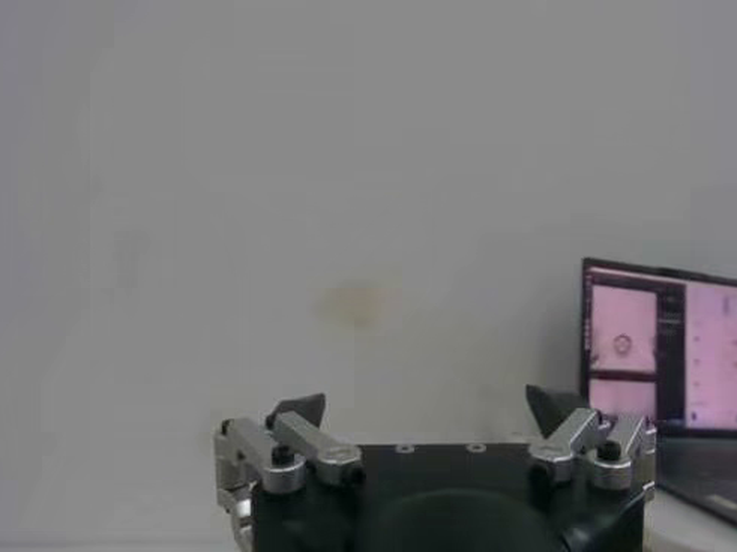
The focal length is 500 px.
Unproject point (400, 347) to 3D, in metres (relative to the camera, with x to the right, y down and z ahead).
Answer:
(0.044, 0.097, 0.677)

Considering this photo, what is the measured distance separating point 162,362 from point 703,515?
60.3 centimetres

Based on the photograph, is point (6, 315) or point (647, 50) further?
point (647, 50)

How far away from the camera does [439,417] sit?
0.68 m

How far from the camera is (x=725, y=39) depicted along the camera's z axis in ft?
2.65

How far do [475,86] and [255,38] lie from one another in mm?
311

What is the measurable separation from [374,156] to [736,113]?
2.109 feet

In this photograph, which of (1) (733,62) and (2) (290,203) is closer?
(2) (290,203)

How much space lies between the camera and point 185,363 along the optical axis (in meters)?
0.63

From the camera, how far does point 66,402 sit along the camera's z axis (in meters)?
0.61

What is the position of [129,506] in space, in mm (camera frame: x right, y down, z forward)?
(-284, 276, 612)

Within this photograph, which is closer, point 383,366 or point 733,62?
point 383,366

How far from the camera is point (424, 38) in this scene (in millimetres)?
712

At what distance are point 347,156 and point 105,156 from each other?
0.30 meters

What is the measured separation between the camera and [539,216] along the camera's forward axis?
727mm

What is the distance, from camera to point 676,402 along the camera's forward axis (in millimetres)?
662

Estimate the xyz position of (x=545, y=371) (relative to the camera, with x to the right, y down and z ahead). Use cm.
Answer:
(26.1, 14.0, 71.2)

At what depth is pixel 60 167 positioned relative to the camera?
637mm

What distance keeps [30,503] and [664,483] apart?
27.60 inches

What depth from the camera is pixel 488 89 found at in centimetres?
72.5

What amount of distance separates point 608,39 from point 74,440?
3.084 ft
